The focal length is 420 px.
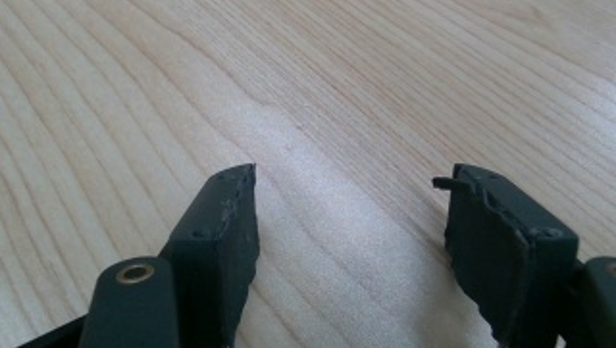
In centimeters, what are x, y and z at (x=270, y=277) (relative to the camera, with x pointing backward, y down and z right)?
(-10.6, 2.6, -0.9)

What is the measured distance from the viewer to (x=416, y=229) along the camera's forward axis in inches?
4.36

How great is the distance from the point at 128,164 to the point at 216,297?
7.0cm

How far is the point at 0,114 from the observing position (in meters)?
0.132

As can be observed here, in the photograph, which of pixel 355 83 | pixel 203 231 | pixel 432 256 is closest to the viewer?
pixel 203 231

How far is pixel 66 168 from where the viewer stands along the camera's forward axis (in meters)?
0.123

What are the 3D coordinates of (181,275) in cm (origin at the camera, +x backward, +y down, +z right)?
(-6.7, 1.6, -2.0)

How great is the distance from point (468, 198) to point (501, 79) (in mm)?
69

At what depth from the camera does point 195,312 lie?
0.069 m

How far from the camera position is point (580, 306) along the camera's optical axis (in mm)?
62

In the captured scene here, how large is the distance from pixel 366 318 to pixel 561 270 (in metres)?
0.049

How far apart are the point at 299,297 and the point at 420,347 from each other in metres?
0.031

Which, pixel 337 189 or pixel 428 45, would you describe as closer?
pixel 337 189

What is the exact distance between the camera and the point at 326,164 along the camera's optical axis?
4.75 inches

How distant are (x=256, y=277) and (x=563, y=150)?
95 millimetres

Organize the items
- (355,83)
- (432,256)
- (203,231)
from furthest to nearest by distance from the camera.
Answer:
1. (355,83)
2. (432,256)
3. (203,231)

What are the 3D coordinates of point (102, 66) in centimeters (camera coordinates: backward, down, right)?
(-14.0, -3.6, -6.8)

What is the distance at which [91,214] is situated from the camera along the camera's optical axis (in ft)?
0.380

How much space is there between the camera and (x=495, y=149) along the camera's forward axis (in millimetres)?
121

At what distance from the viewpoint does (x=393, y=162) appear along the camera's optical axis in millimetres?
120

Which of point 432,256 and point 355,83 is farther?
point 355,83

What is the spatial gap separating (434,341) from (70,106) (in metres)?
0.126

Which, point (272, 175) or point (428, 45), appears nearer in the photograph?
point (272, 175)
